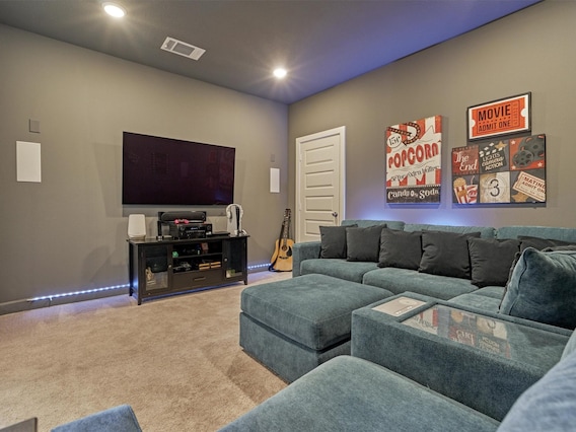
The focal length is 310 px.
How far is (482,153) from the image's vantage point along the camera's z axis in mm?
3034

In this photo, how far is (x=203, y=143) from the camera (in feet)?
13.9

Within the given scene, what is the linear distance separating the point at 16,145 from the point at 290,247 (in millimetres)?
3600

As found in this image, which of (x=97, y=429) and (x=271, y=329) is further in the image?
(x=271, y=329)

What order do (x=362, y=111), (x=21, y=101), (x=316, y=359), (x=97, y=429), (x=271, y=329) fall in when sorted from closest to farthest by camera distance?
(x=97, y=429), (x=316, y=359), (x=271, y=329), (x=21, y=101), (x=362, y=111)

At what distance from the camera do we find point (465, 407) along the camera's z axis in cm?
93

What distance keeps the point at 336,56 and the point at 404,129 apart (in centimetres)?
117

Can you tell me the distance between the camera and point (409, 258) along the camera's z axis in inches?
114

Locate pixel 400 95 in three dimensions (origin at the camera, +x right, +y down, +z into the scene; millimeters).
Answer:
(1356, -1456, 3741)

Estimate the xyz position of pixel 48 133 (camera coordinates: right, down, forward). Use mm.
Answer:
(-2525, -870, 3201)

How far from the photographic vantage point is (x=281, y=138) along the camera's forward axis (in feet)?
17.1

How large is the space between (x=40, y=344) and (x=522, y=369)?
117 inches

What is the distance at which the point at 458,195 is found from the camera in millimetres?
3210

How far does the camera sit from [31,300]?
10.2ft

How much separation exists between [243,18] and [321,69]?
1.36 meters

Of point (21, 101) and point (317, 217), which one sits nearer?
point (21, 101)

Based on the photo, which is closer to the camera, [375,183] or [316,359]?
[316,359]

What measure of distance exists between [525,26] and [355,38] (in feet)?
4.92

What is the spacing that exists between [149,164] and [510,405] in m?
3.84

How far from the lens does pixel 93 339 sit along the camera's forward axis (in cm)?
241

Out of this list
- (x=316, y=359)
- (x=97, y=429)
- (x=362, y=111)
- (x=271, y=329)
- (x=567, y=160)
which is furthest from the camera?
(x=362, y=111)

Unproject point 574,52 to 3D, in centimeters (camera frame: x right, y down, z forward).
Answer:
(235, -134, 255)

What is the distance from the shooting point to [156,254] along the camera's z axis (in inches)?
137
